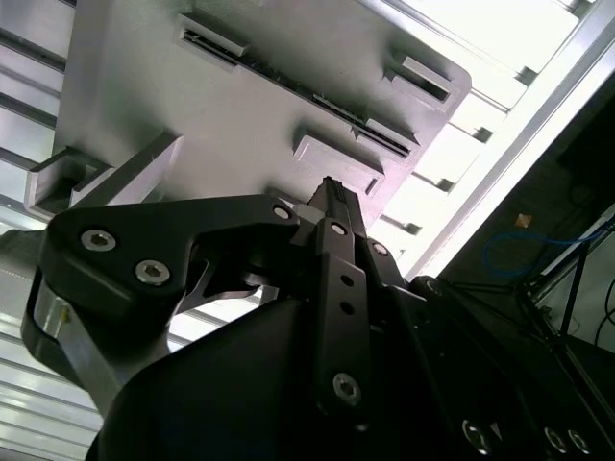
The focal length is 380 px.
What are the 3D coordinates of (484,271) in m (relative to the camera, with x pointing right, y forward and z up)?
(0.584, 1.241, -0.144)

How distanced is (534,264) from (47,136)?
1.321m

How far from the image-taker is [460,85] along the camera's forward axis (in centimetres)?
22.0

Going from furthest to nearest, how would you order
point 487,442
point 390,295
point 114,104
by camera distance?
1. point 114,104
2. point 390,295
3. point 487,442

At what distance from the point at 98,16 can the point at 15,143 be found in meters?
0.113

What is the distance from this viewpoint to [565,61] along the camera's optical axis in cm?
21.6

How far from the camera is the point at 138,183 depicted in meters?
0.201

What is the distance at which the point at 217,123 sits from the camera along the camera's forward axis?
237mm

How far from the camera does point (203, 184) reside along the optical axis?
0.259m

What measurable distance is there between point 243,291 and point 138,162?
0.125 m

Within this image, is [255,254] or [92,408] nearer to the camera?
[255,254]

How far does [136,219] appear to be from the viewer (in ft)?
0.286

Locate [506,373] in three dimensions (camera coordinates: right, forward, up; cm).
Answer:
(5.0, 9.4, -3.6)

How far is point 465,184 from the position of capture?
0.850ft

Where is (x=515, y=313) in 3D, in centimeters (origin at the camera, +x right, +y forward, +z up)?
(69.2, 125.0, -28.6)

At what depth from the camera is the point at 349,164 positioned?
0.778ft

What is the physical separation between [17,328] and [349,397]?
410 mm

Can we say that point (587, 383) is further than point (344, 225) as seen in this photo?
Yes

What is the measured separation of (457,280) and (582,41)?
1.148 meters

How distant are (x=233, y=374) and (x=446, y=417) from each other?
0.039 m

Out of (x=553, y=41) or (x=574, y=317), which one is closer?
(x=553, y=41)

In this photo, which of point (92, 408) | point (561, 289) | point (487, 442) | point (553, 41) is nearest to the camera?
point (487, 442)

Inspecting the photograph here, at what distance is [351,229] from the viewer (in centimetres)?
13.6
